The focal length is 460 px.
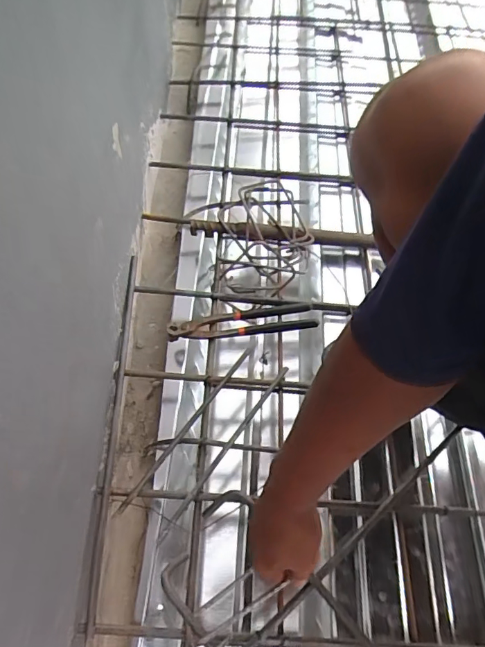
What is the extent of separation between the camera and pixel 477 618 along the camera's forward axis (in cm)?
59.5

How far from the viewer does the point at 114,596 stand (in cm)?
58.8

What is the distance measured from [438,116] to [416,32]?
108.7 cm

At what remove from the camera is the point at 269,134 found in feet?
3.338

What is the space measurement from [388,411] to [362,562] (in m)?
0.320

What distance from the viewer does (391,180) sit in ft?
1.309

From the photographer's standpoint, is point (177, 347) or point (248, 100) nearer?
point (177, 347)

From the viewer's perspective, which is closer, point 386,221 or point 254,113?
point 386,221

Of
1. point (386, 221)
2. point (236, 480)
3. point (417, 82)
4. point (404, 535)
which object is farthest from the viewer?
point (236, 480)

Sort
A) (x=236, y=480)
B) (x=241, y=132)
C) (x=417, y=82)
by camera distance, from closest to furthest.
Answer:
(x=417, y=82), (x=236, y=480), (x=241, y=132)

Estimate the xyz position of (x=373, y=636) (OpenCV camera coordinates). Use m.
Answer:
(0.147, 0.354, 0.525)

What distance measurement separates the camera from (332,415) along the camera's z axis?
346mm

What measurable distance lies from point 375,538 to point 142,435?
35.3cm

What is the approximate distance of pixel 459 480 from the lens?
0.678m

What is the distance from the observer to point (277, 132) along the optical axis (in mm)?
1012

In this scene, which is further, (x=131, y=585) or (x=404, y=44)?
(x=404, y=44)

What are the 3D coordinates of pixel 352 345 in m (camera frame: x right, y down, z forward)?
(0.077, 0.016, 0.327)

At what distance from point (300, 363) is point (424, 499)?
31.6cm

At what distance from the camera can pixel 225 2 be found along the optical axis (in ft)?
3.903

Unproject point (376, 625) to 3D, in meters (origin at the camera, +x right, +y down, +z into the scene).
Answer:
(0.153, 0.344, 0.530)

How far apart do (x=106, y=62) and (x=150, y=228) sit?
42.6 cm

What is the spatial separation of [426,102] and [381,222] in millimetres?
106

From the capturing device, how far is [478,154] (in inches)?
9.80
